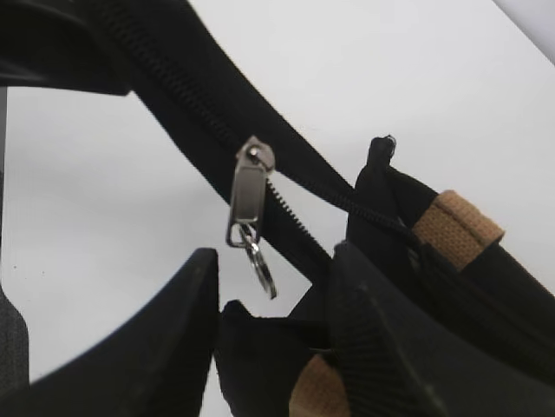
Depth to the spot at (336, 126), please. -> 42.0 centimetres
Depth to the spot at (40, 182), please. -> 41.7 centimetres
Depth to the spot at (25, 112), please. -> 46.2 centimetres
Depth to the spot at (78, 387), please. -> 6.1 centimetres
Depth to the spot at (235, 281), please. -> 35.4 centimetres
